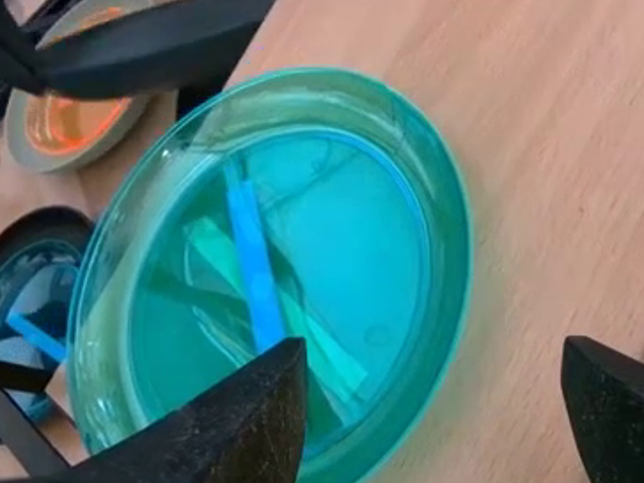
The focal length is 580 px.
From where this photo was taken, how far away is point (501, 423) in centimetres?
15.4 centimetres.
Camera-to-point (80, 338) range in centimetres?
21.5 centimetres.
closest to cam between point (62, 150) and point (408, 70)?
Point (408, 70).
Point (80, 338) from the teal plate at (270, 292), distance in centimetres?
7.1 centimetres.
Let me know the depth of the teal plate at (270, 292). I need it in centimetres.
20.3 centimetres.
I'd like the distance from the camera to point (329, 151). I need it in centimetres.
21.3 centimetres.
